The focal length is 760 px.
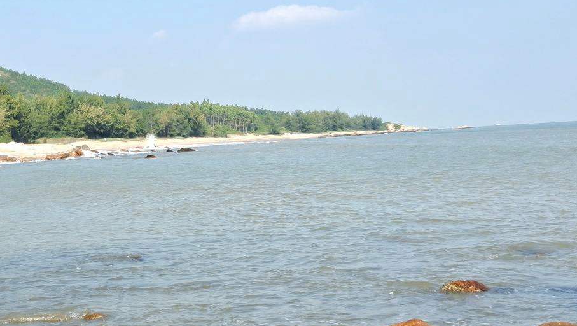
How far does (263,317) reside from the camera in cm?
1451

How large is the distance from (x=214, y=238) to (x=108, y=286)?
8.15 m

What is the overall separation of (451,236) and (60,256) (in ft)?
39.8

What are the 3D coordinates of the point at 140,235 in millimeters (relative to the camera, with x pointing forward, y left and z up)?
(25921, 5119, -2528)

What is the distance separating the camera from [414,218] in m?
29.8

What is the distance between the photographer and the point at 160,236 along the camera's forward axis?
2576 centimetres

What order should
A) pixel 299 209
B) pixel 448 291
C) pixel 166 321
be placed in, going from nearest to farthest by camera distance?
pixel 166 321
pixel 448 291
pixel 299 209

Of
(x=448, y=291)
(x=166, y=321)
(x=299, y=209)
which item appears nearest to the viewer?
(x=166, y=321)

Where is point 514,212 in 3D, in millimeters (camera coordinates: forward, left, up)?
(30734, -8541, -1981)

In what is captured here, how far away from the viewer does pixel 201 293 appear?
16521mm

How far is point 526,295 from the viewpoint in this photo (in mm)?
16324

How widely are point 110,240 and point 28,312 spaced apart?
1043 centimetres

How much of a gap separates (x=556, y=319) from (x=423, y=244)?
29.0ft

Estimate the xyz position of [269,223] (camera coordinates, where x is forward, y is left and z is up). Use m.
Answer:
(29.14, 0.76, -2.33)

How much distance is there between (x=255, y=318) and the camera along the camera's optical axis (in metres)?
14.5

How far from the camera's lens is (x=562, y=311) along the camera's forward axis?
49.2 ft

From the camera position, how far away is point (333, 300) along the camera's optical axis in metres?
15.9

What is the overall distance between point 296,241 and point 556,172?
115 ft

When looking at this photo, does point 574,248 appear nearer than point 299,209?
Yes

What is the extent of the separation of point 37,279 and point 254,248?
7.22m

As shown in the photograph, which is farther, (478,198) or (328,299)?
(478,198)

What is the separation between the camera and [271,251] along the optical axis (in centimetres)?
2238
